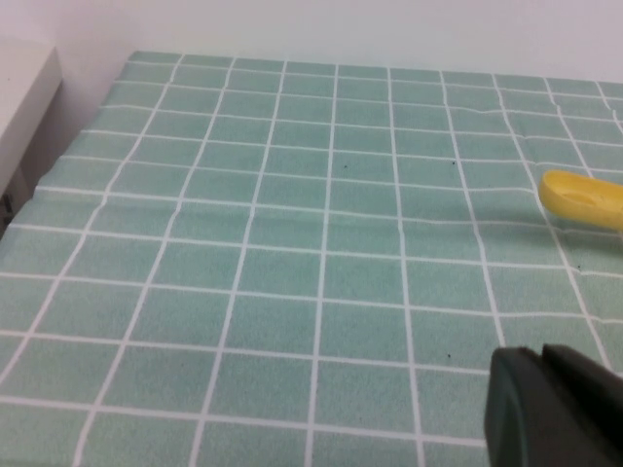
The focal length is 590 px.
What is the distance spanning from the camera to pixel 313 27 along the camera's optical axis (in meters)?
0.578

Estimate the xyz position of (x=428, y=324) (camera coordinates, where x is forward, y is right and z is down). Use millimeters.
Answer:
(333, 68, 47)

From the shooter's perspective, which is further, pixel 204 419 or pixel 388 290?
pixel 388 290

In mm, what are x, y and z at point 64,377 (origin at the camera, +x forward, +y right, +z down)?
(296, -122, 68)

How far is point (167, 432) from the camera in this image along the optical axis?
0.904 ft

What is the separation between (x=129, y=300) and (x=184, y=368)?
0.060 meters

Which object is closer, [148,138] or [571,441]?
[571,441]

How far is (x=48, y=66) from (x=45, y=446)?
0.439m

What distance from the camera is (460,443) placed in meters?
0.278

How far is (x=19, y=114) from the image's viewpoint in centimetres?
51.4

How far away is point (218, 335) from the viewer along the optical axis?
12.65 inches

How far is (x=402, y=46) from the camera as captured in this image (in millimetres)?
586

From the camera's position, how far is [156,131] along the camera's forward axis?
1.583 feet

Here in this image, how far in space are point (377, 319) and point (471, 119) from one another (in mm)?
267

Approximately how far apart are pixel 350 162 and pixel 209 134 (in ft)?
0.392

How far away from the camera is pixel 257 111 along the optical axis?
0.519m

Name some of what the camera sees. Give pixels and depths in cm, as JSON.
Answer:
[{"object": "dustpan handle", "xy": [583, 197], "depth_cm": 34.3}]

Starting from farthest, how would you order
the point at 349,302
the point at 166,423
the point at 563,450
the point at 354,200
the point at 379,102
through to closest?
the point at 379,102
the point at 354,200
the point at 349,302
the point at 166,423
the point at 563,450
